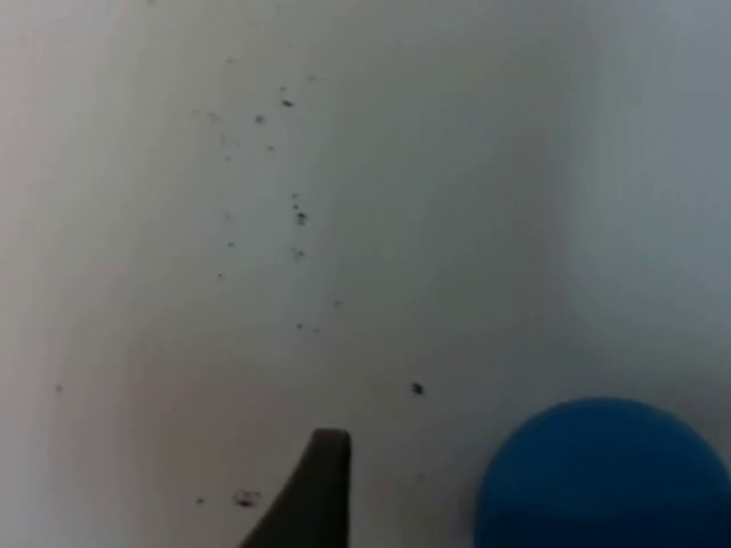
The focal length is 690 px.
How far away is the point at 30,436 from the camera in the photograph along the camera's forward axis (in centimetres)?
14.6

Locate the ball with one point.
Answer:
[600,475]

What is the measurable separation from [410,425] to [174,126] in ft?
0.25

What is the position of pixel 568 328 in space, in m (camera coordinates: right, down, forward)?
(0.040, 0.007, 0.139)

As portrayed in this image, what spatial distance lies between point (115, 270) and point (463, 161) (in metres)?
0.07

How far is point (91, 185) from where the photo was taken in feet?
0.46

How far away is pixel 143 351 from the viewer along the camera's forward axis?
144mm

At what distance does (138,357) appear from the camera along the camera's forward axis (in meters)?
0.14

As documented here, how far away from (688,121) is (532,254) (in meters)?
0.04

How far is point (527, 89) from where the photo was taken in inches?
5.35

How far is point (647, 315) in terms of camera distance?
13.8 centimetres

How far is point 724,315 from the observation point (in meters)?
0.14

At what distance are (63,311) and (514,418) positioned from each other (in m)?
0.09

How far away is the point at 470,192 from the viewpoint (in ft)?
0.45

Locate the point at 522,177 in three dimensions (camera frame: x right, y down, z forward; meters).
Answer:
(0.031, -0.023, 0.137)
